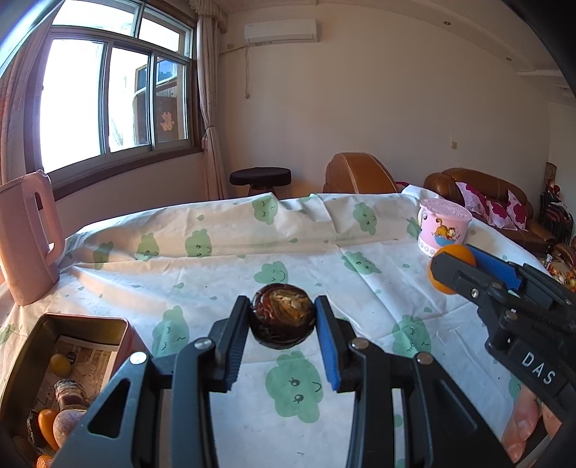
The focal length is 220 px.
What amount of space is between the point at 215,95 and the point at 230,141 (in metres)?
0.589

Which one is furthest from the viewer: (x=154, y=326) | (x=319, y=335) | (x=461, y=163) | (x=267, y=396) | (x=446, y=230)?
(x=461, y=163)

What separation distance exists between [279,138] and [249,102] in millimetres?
562

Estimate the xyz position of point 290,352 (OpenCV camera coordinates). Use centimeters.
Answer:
(0.8, 9.4, 18.0)

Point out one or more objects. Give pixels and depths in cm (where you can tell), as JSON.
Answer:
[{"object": "metal tin box", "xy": [54, 324]}, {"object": "dark brown wrinkled round fruit", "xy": [283, 315], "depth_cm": 10.3}, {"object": "orange", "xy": [459, 252], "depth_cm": 11.1}, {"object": "cloth-covered table", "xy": [223, 259], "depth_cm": 31.5}, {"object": "pink kettle", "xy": [26, 237]}, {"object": "dark stool", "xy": [259, 178], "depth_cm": 190.5}]

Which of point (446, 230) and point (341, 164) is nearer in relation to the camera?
point (446, 230)

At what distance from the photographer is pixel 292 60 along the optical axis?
1.759 meters

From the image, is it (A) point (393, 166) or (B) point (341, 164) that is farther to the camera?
(A) point (393, 166)

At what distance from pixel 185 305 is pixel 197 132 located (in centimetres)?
224.9

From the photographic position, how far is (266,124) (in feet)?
7.072

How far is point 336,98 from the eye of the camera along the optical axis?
1917mm

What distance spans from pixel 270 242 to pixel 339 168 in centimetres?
132.6

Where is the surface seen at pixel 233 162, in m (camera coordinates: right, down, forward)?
(-0.563, -0.975, 2.377)

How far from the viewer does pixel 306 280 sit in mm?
272

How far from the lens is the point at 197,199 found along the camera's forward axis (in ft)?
6.803

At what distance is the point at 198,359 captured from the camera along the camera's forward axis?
6.7 cm

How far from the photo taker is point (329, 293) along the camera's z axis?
0.247 m

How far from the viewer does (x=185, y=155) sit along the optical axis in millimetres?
1780
